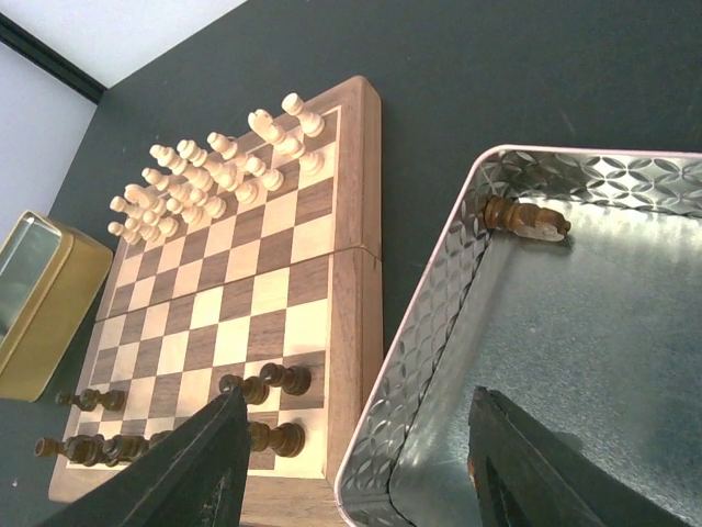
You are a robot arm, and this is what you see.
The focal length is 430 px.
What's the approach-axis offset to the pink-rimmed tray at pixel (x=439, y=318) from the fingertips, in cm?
10.6
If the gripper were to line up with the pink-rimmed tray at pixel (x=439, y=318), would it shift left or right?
right
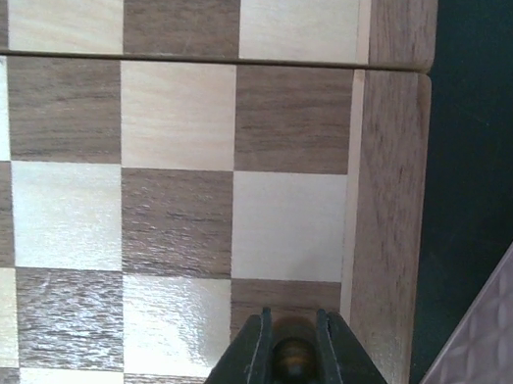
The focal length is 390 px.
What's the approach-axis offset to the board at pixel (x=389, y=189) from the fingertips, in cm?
2.3
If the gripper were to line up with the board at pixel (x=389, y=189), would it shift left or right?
right
